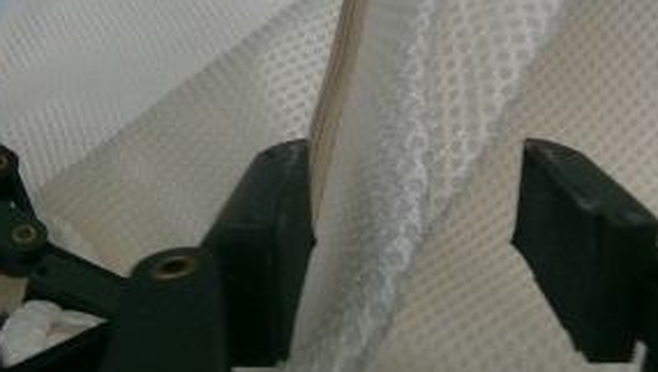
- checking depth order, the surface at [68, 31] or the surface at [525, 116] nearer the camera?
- The surface at [525, 116] is closest.
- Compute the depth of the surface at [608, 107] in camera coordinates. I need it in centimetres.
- 15.6 centimetres, roughly.
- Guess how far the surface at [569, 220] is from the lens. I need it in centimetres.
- 7.3 centimetres, roughly.
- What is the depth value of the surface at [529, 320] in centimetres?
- 14.4 centimetres.
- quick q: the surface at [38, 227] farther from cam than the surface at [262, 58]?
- nope
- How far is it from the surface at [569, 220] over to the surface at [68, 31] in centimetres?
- The distance is about 30.2 centimetres.
